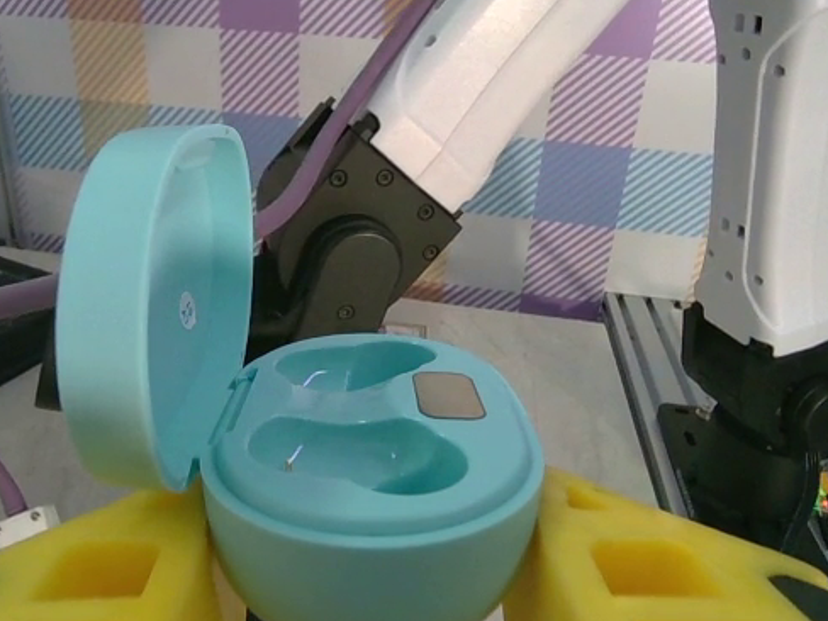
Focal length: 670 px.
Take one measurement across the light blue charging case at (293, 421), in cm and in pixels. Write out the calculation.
Actual size ≈ 6.5 cm
Edges: (71, 218), (495, 605)
Apparent size = √((495 − 71)² + (605 − 218)²) = 574 px
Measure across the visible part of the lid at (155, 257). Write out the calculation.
Actual size ≈ 4.1 cm
Edges: (143, 486), (163, 128)
Apparent size = √((163 − 143)² + (486 − 128)²) = 359 px
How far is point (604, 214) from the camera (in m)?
0.71
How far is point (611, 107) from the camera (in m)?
0.67
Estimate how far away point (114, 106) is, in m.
0.76
